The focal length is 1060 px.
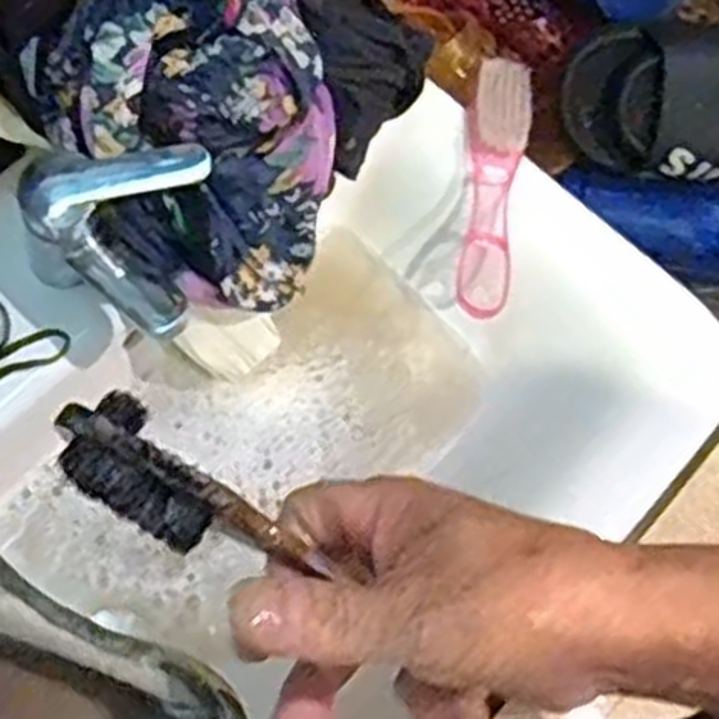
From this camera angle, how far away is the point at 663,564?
37.3 centimetres

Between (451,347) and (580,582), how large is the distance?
42.6cm

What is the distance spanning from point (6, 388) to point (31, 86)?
18.9 centimetres

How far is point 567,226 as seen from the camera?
72.3cm

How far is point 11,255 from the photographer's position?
2.248 ft

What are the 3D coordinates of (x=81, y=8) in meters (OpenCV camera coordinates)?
(-0.160, -0.202, 0.587)

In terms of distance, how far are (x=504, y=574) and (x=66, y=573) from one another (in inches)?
15.89

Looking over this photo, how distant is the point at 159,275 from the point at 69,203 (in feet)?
0.235

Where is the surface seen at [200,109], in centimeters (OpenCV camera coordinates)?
(-8.9, -14.1, 58.2)

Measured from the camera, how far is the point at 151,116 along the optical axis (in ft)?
1.901

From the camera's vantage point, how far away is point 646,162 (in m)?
0.768

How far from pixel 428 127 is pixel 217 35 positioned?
0.228 m

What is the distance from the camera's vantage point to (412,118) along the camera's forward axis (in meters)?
0.767

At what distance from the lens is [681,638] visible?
36.6 cm

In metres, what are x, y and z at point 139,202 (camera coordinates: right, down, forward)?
(-0.126, -0.090, 0.595)

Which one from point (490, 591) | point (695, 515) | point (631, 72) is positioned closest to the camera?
point (490, 591)

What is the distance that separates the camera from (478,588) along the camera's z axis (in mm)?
361

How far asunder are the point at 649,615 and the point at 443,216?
0.453 meters

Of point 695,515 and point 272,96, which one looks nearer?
point 272,96

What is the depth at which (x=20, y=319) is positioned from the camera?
2.205 feet

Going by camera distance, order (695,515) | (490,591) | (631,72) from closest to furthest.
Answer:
(490,591)
(631,72)
(695,515)

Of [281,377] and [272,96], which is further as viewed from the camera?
[281,377]

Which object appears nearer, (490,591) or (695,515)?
(490,591)
